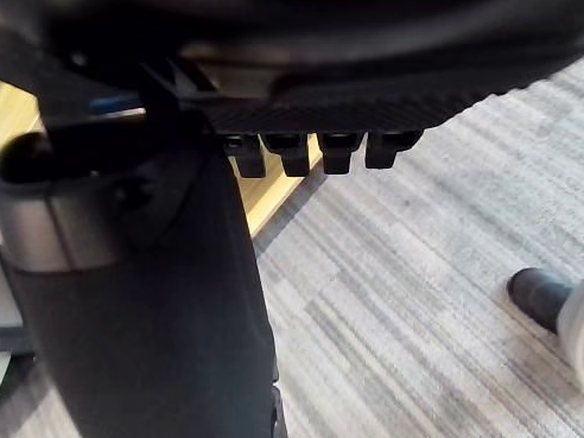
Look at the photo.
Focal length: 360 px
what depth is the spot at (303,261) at 64.4cm
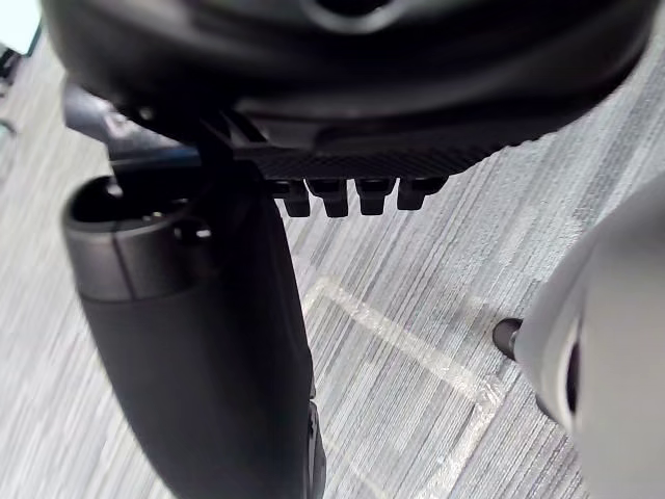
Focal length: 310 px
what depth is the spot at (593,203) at 49.0cm
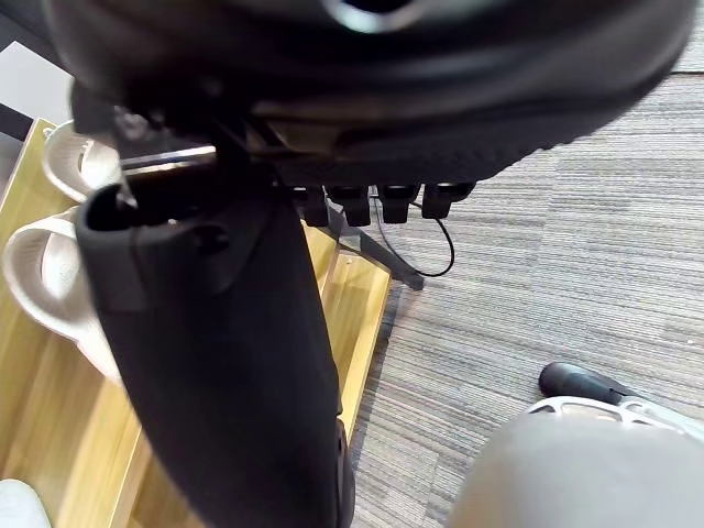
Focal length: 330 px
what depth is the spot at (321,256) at 41.4cm
